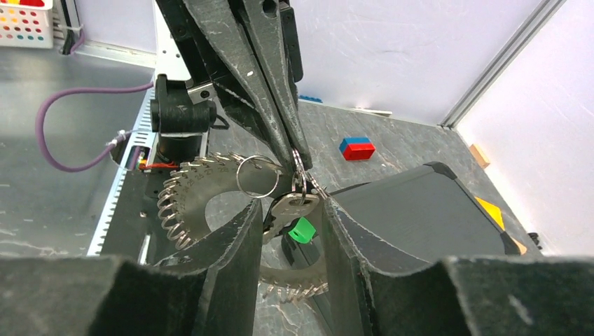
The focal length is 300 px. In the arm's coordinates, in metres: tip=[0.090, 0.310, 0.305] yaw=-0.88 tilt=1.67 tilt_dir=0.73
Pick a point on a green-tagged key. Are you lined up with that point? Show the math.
Green-tagged key: pixel (302, 234)
Going straight down, the gripper lands at: (287, 212)
Offset right in the image ≈ 0.014 m
Offset up in the image ≈ 0.003 m
Image right, in the arm's axes = (cos(yaw), sin(yaw)) = (cos(-0.88), sin(-0.88)) = (0.637, -0.771)
Image up, in the arm's axes = (-sin(yaw), cos(yaw)) = (0.771, 0.637)
Move = offset right × image right + offset up × image up = 0.014 × (0.637, -0.771) + 0.003 × (0.771, 0.637) = (0.011, -0.009) m
Target = tip + move = (0.090, 0.310) + (0.011, -0.009) = (0.101, 0.301) m
Distance to move = √(0.011² + (-0.009)²) = 0.014 m
Lined up (within 0.02 m)? 0.014 < 0.02, so yes
